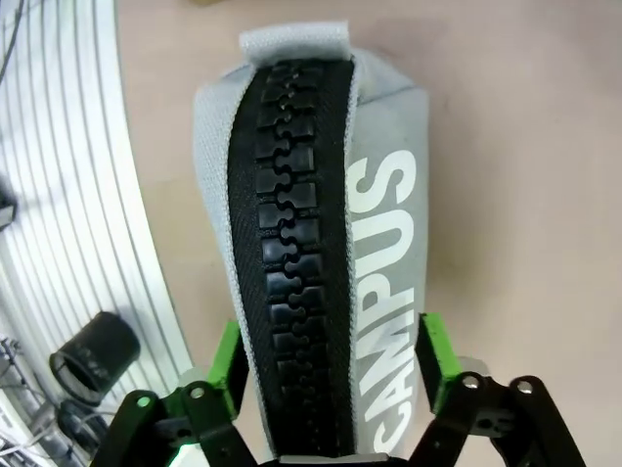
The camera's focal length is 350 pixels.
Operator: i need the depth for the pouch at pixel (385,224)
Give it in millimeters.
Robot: Around 128 mm.
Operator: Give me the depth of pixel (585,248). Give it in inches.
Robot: Around 5.9 in.
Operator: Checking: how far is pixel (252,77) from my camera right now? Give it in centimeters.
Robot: Around 8.8 cm.
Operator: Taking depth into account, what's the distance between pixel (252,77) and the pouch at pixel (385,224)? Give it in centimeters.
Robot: Around 7.0 cm.
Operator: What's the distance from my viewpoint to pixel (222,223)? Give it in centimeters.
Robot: Around 8.9 cm.
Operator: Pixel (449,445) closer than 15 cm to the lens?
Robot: Yes.
